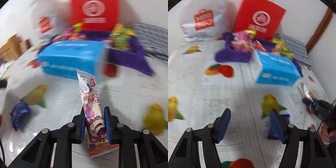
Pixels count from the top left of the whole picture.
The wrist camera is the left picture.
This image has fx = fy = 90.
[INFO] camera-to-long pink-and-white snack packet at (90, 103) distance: 10 centimetres.
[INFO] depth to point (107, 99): 14 centimetres.
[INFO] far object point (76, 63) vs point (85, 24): Point (85, 24).
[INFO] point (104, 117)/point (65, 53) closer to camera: Point (104, 117).
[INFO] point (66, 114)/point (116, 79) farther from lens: Point (116, 79).
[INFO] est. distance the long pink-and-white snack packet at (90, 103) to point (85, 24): 40 centimetres.
